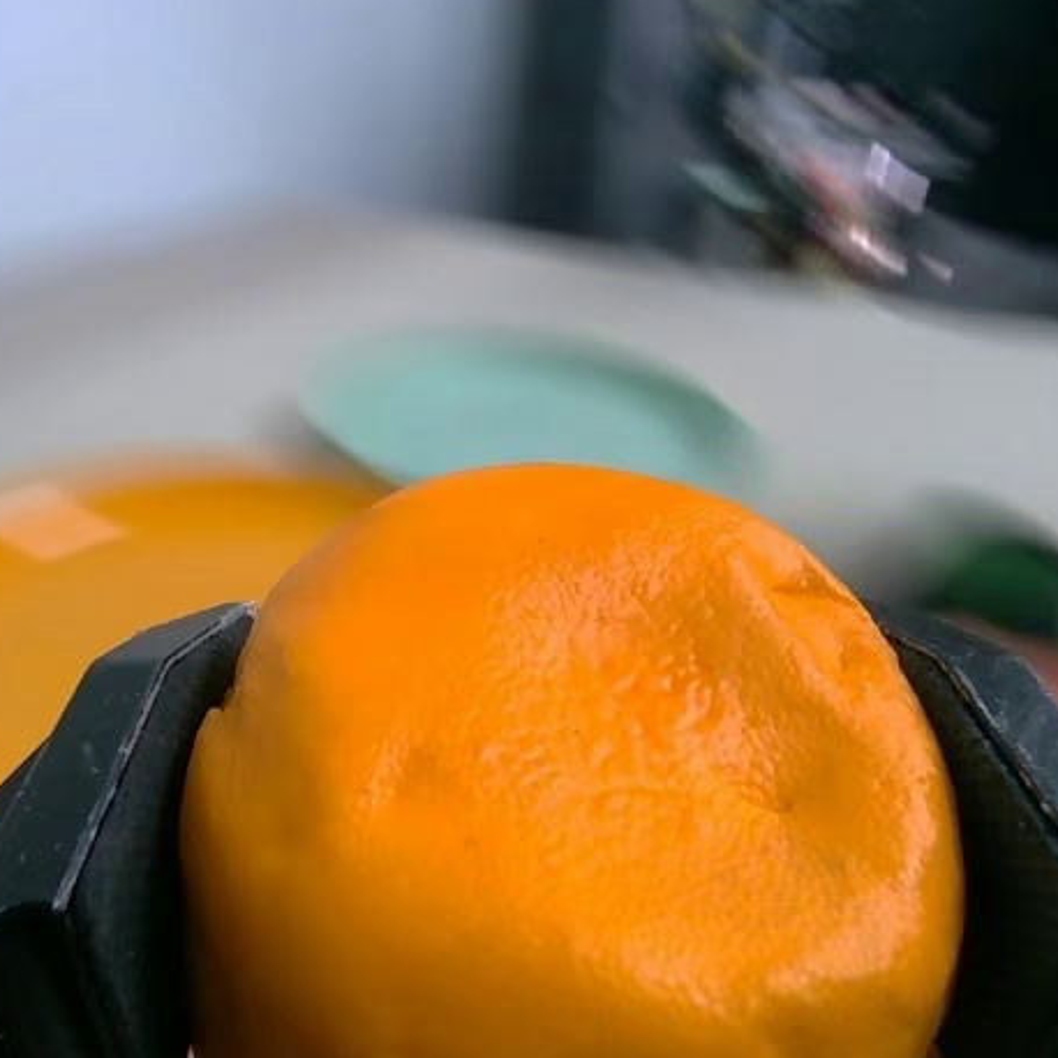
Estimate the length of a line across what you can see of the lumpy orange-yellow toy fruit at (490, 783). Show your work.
True span ~ 5.6 cm
Endpoints: (190, 783), (945, 783)
Span in the image = 945 - 190 = 755 px
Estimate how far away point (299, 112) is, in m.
0.865
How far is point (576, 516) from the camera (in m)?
0.077
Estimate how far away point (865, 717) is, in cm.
6.8
